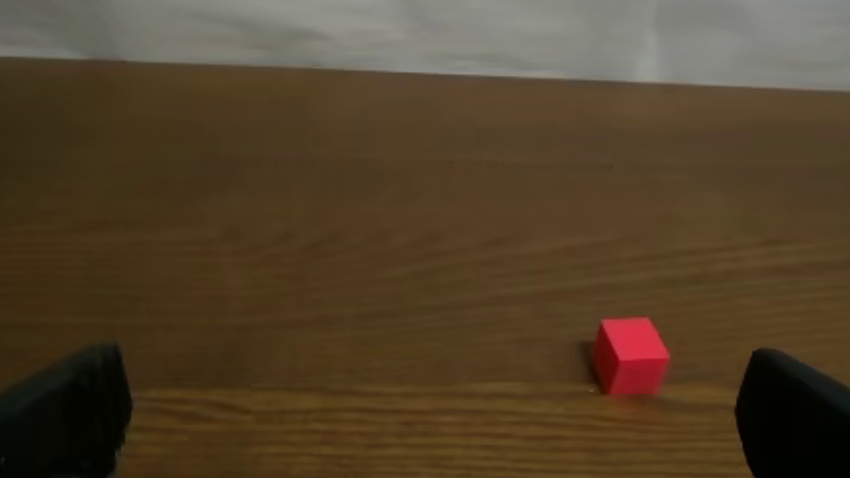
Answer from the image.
**From the jaws, how far left or right is the red cube? Answer in centimeters. Count left as positive.**
-8.8

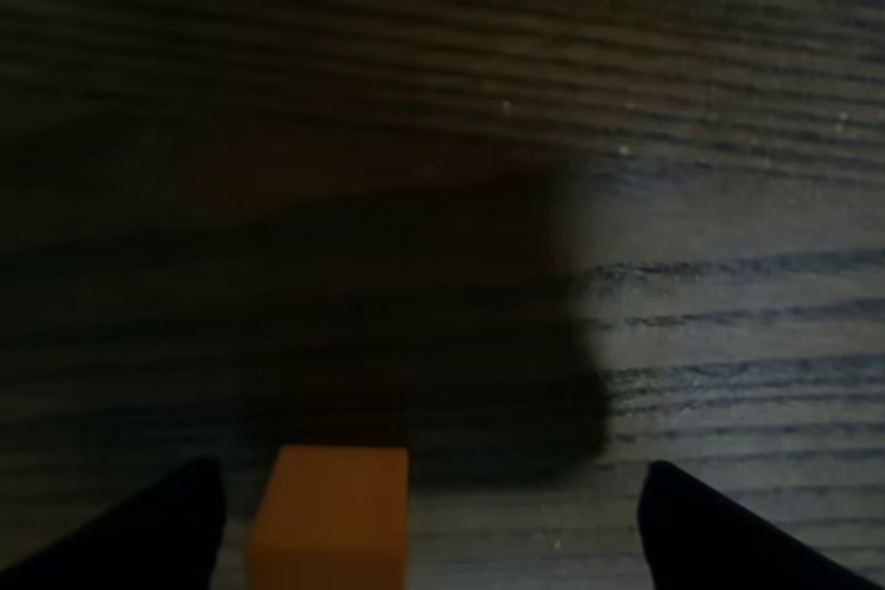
**From the jaws, how far left or right is the orange cube? Answer in centimeters. Use signs: + is left.**
1.6

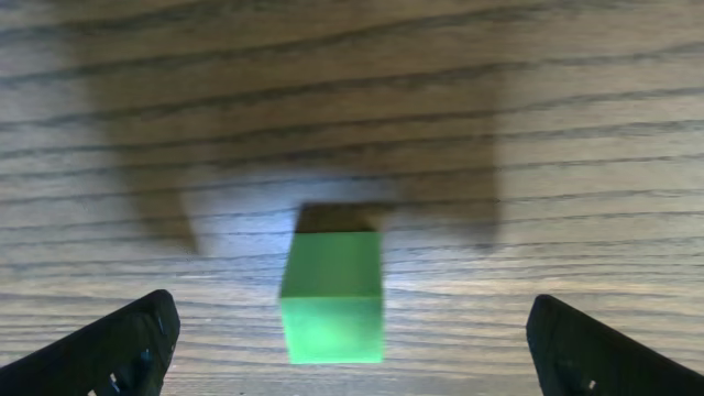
**From the jaws, how far left or right is the green cube seen at (333, 297)? Answer in centimeters. Positive means left.**
0.4

